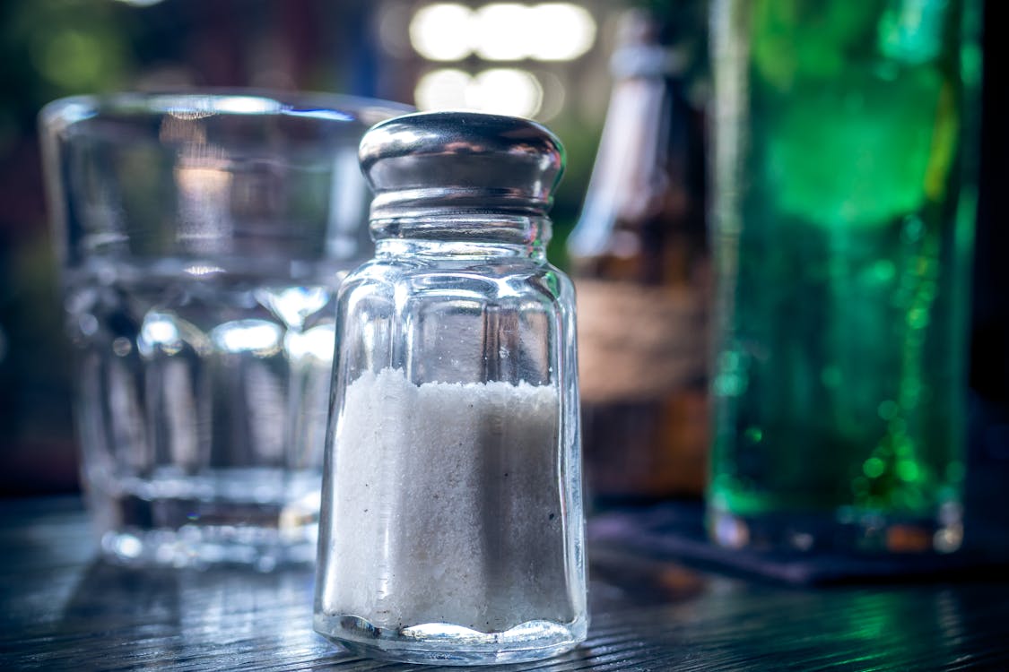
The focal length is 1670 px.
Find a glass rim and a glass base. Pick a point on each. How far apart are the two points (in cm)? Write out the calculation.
Glass rim: at (217, 106), depth ≈ 39.4 cm
Glass base: at (838, 531), depth ≈ 41.5 cm
Gap across the image ≈ 18.2 cm
Depth gap = 41.5 - 39.4 = 2.1 cm
Total distance = sqrt(gap across the image^2 + depth gap^2) = sqrt(18.2^2 + 2.1^2) = 18.3 cm
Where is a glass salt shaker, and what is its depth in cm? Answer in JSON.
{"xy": [456, 406], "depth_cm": 31.7}
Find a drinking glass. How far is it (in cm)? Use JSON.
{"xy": [206, 309], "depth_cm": 40.3}
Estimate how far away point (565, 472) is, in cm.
32.8
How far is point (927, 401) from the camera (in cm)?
42.3
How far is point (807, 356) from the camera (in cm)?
42.5
